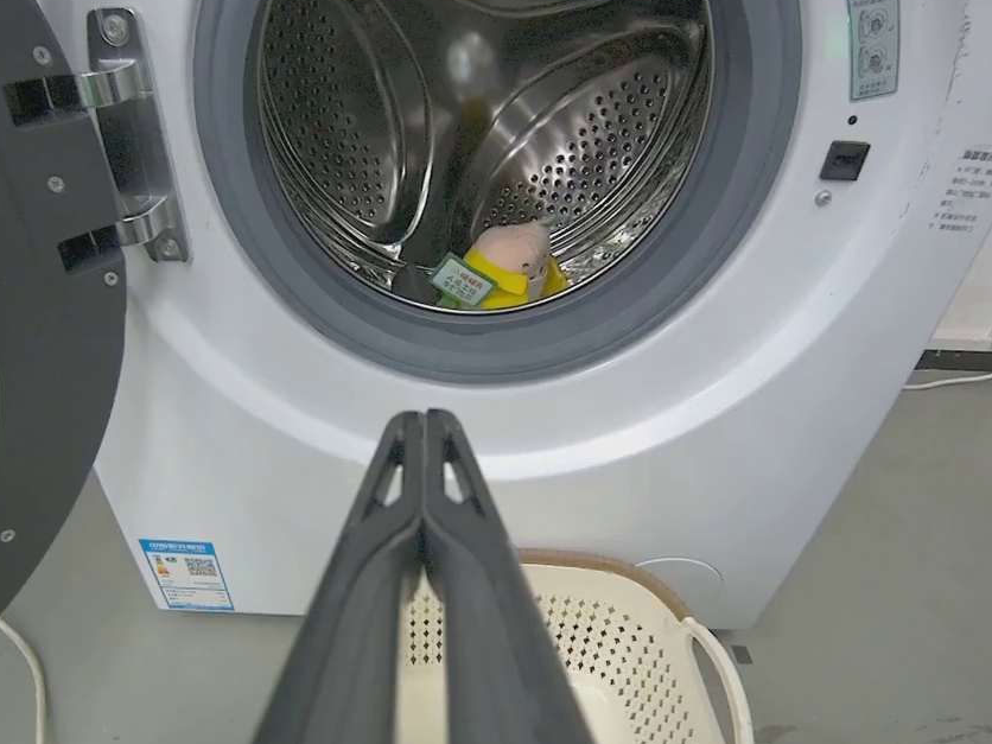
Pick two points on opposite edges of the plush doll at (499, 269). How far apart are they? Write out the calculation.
True size: about 10.3 cm
Endpoints: (442, 290), (549, 251)
Size in the image = sqrt((549 - 442)^2 + (290 - 251)^2) = 114 px
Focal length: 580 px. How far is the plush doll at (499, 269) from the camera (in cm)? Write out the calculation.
Depth = focal length * true size / size in the image = 580 * 10.3 / 114 = 52.4 cm
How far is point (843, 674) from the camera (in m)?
0.572
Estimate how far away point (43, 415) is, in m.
0.315
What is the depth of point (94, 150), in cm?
29.4
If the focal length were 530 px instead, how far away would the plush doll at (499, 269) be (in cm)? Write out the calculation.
Depth = focal length * true size / size in the image = 530 * 10.3 / 114 = 47.9 cm
